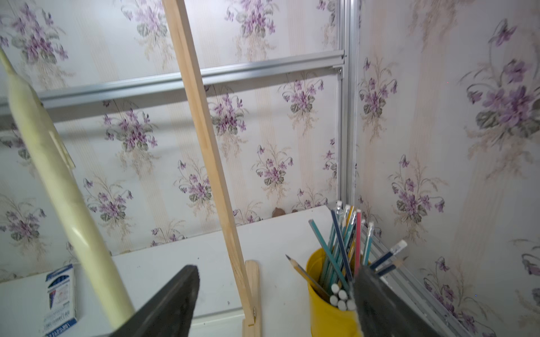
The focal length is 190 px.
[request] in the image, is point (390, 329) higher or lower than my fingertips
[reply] Lower.
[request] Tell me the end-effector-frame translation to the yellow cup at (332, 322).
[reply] Right: 7.1 centimeters, down: 16.4 centimeters, forward: 6.2 centimeters.
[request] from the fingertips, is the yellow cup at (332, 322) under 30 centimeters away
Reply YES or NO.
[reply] YES.
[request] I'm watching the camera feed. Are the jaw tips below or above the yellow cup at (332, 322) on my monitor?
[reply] Above.
